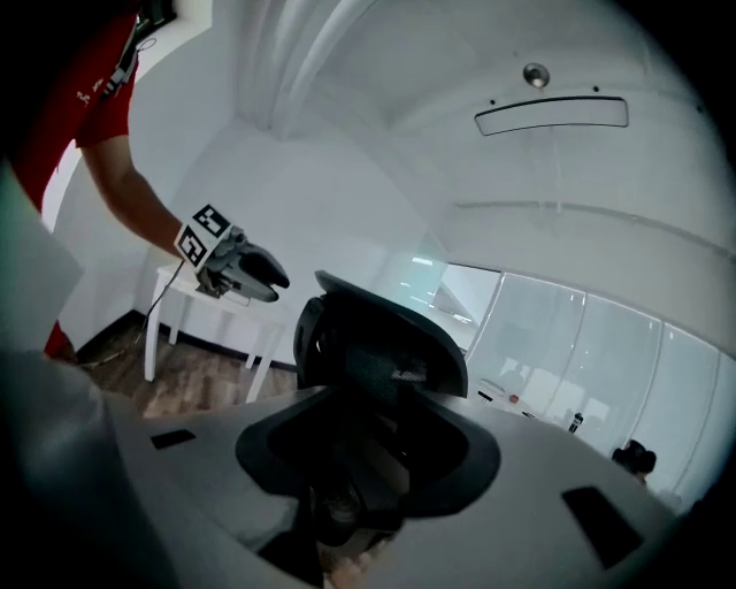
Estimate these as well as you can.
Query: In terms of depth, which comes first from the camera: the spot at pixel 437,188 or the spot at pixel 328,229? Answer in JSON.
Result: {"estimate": "spot at pixel 328,229"}
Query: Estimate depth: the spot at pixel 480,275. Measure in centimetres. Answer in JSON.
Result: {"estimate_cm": 249}
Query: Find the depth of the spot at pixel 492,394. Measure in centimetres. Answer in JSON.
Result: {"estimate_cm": 161}
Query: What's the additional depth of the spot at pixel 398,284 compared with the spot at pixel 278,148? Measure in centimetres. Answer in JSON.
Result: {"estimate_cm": 115}
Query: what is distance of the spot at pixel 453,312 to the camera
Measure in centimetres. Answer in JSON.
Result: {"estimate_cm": 290}
